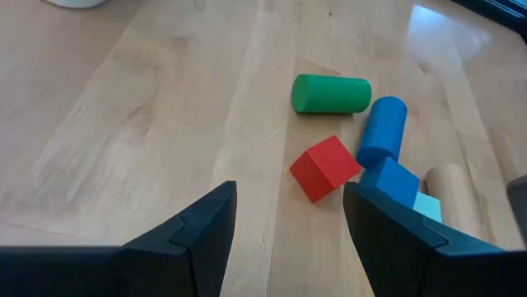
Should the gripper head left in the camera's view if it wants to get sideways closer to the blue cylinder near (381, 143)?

no

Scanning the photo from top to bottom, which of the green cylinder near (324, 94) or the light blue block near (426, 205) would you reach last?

the light blue block

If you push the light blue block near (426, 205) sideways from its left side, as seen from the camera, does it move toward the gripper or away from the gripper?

away from the gripper

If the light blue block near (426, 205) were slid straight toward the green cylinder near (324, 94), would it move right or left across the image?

left

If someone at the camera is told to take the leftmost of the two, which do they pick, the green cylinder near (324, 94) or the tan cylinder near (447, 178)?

the green cylinder

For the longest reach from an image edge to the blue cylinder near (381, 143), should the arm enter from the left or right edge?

left

